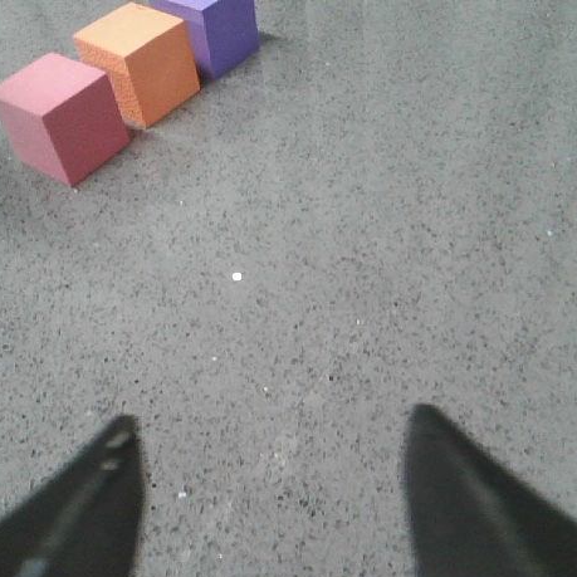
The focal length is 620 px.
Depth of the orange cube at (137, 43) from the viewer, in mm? 442 millimetres.
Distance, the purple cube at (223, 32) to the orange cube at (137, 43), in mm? 83 millimetres.
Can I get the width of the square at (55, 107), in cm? 8.4 centimetres.
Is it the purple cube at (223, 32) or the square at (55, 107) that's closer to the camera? The square.
